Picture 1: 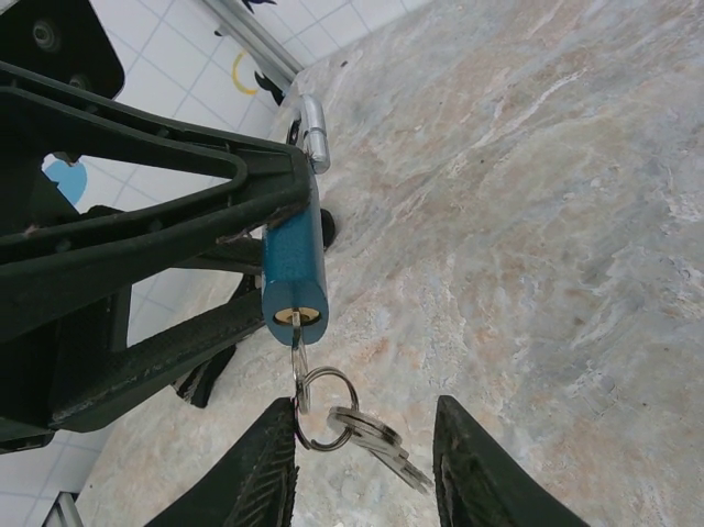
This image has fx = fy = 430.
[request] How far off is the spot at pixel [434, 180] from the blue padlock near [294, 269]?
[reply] 11.4 in
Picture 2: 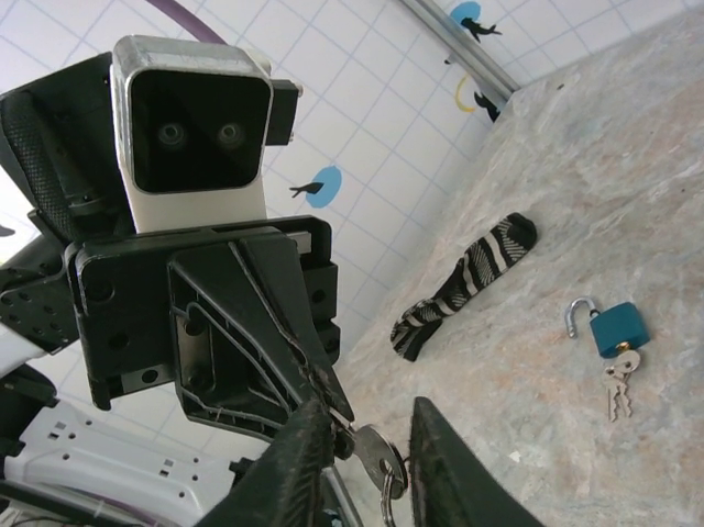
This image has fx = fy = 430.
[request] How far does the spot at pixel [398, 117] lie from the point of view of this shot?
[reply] 32.0 in
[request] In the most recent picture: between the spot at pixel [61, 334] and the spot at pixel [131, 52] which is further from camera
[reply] the spot at pixel [61, 334]
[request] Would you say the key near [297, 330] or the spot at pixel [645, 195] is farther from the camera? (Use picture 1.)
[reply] the spot at pixel [645, 195]
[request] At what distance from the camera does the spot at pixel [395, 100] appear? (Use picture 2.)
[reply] 31.8 in
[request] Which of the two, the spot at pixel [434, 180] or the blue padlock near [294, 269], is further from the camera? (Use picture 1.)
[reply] the spot at pixel [434, 180]
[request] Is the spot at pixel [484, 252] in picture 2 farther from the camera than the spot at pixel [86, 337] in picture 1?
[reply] yep
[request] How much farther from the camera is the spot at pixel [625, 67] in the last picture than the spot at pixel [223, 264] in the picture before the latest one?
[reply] 16.7 in
